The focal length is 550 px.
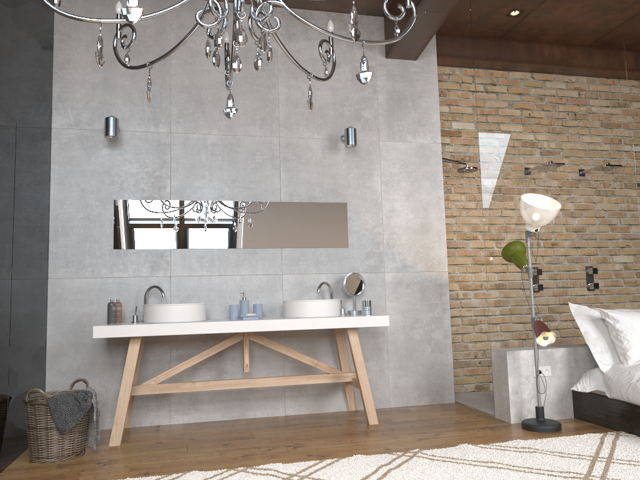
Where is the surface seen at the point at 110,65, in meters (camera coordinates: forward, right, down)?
(4.32, -1.63, -1.36)

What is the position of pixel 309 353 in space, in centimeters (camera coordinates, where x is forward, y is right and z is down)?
(442, -8, 91)

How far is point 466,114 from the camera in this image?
5.47 m

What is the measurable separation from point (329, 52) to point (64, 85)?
247 cm

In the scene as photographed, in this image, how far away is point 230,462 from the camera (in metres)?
3.10

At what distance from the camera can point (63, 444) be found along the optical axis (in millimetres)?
3235

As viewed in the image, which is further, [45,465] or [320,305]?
[320,305]

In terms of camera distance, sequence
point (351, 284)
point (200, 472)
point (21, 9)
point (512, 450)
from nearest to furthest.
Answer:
point (200, 472) → point (512, 450) → point (21, 9) → point (351, 284)

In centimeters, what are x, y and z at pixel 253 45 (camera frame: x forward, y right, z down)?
(460, -55, -162)

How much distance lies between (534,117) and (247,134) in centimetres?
230

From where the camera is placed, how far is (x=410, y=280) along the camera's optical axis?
4.68 metres

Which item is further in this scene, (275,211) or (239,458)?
(275,211)

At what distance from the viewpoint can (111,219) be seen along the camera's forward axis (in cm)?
419

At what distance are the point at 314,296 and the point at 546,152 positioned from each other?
2.17m

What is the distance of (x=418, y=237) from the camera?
4746 mm

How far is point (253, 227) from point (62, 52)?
1980 millimetres

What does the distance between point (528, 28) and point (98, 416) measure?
14.1ft

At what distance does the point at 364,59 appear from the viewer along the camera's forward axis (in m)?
2.29

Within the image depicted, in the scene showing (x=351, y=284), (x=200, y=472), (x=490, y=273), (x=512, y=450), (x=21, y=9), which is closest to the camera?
(x=200, y=472)

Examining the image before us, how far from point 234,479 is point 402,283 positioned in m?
2.35

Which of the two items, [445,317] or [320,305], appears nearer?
[320,305]

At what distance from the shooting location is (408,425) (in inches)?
153

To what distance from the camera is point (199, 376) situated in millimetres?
4216
